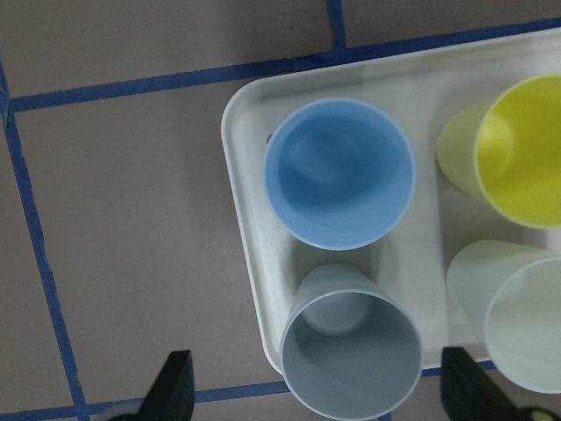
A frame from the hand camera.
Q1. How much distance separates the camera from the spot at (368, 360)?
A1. ~0.251 m

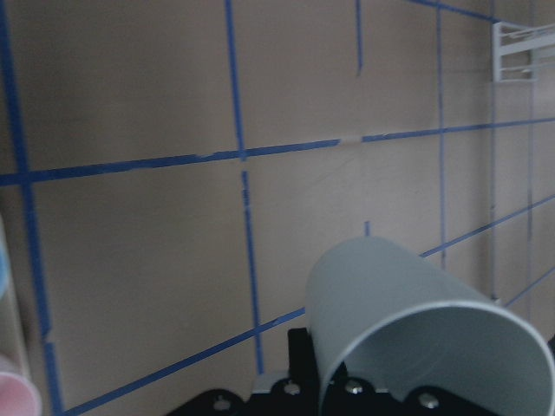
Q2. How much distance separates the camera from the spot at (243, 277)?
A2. ~0.571 m

